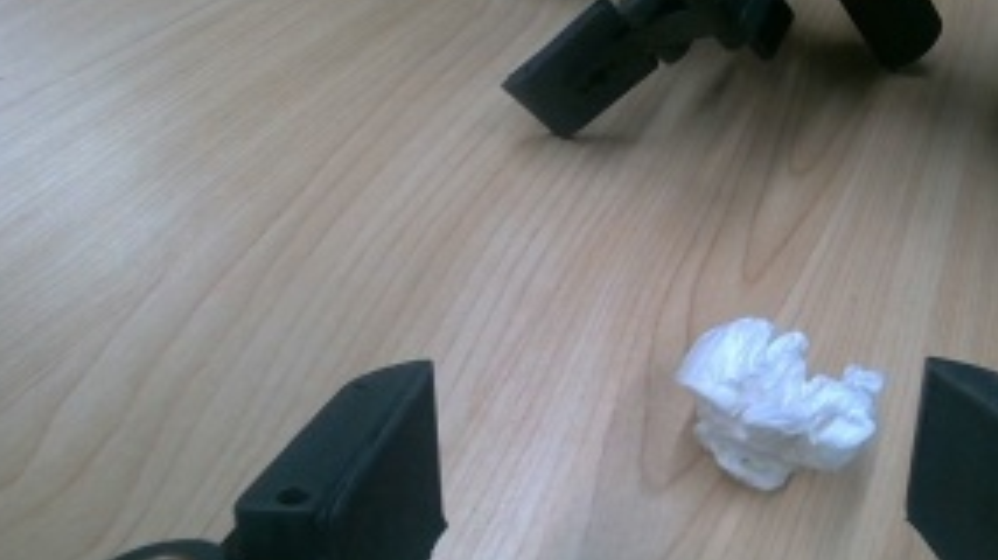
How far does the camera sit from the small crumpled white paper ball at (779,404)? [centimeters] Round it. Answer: 14
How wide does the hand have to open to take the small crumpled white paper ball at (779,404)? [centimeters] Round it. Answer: 4
